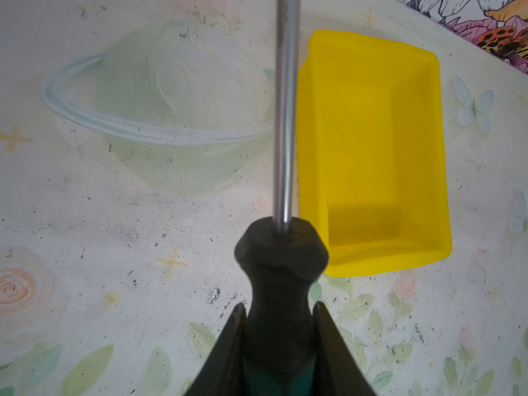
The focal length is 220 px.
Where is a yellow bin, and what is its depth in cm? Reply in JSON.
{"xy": [416, 137], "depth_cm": 30.9}
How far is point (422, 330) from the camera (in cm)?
35.0
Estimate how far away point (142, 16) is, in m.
0.252
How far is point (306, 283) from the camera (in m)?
0.068
